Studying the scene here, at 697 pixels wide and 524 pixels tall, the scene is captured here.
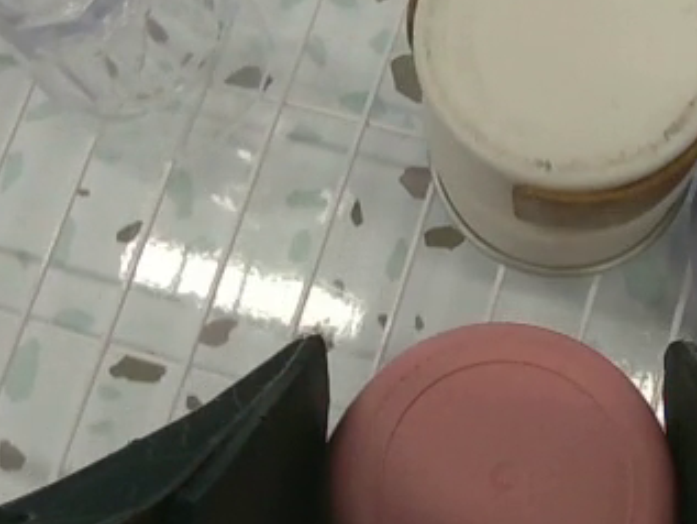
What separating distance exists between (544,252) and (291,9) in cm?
15.4

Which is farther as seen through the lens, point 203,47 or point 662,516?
point 203,47

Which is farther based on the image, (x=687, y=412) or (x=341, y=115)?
(x=341, y=115)

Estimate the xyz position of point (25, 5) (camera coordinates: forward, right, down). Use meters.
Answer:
(0.212, -0.073, -0.059)

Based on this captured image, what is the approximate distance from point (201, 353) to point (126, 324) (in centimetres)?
2.9

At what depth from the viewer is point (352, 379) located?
296 millimetres

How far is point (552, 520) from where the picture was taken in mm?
122

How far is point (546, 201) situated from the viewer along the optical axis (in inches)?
6.69

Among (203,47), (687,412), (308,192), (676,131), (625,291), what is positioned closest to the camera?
(687,412)

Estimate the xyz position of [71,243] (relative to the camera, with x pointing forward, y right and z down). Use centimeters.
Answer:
(32.5, -9.6, -0.7)

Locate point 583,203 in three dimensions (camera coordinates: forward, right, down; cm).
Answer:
(16.7, 4.7, -1.2)

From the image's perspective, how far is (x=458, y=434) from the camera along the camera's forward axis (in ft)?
0.42

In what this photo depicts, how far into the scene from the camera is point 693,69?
0.16 m

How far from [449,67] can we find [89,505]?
0.11 meters

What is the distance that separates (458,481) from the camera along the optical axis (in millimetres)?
126

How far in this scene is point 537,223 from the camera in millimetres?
191

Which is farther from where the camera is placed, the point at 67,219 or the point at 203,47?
the point at 67,219

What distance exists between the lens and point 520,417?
0.13 meters

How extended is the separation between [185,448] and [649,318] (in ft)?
0.70

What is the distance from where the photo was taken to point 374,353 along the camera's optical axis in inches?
11.66

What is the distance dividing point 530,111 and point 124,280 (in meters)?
0.19

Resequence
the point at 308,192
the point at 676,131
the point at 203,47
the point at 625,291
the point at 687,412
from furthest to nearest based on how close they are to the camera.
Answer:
the point at 308,192 → the point at 625,291 → the point at 203,47 → the point at 676,131 → the point at 687,412
